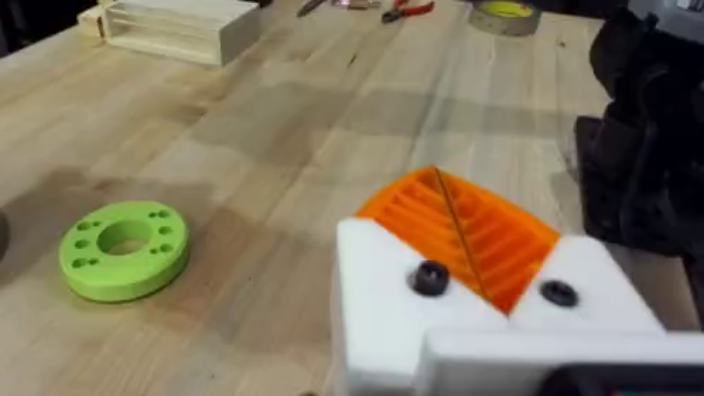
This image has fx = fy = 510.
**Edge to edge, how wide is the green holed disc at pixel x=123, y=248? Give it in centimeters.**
8.7 cm.

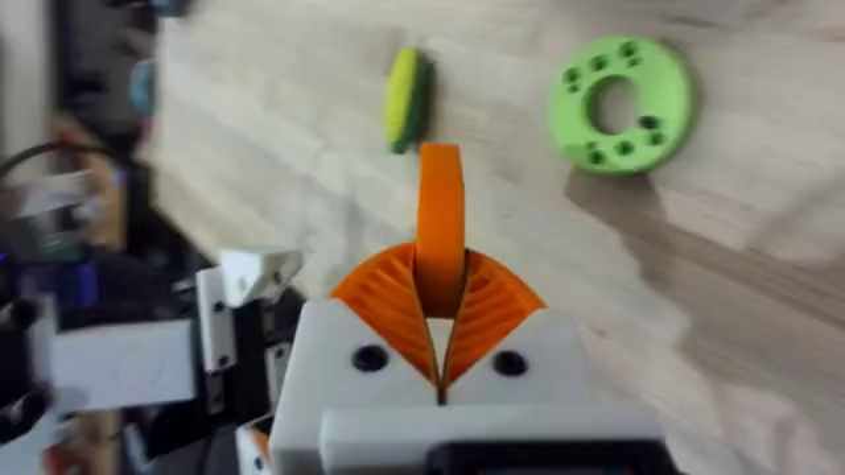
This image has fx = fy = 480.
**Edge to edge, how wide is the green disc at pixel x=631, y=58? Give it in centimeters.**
8.8 cm.

